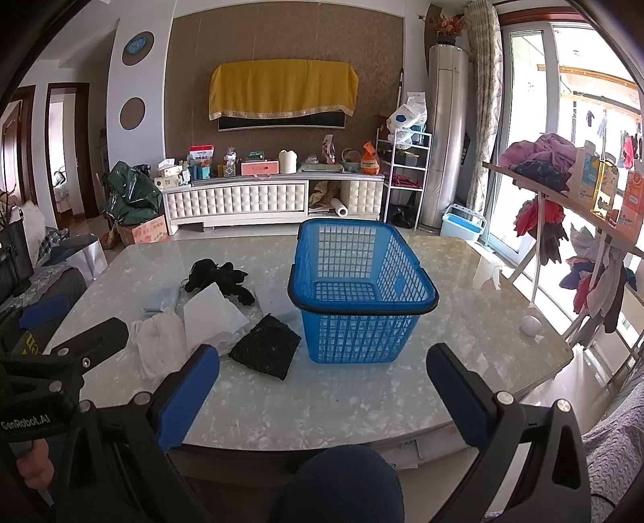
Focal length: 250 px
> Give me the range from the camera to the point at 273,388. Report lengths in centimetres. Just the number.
29.2
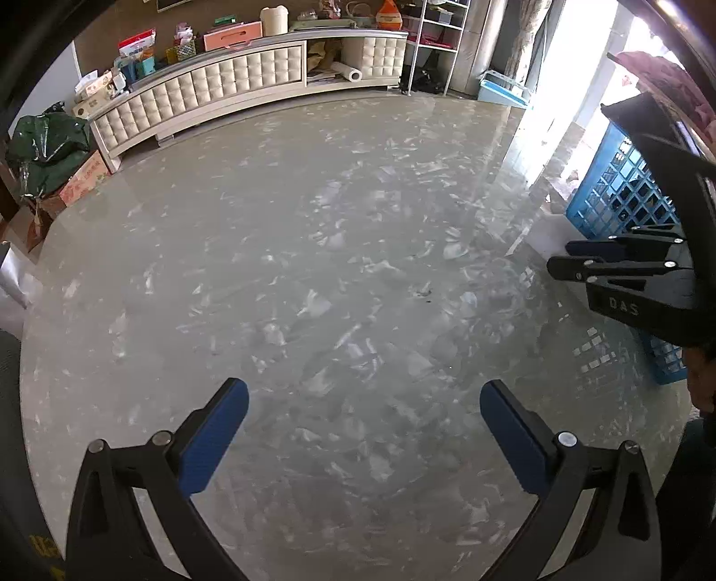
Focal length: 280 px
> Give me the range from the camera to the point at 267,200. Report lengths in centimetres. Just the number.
19.1
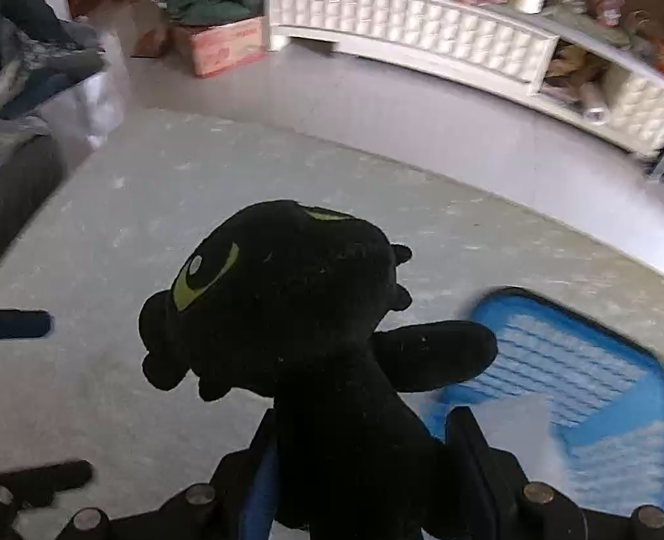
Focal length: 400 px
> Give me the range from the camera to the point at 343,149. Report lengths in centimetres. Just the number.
52.6
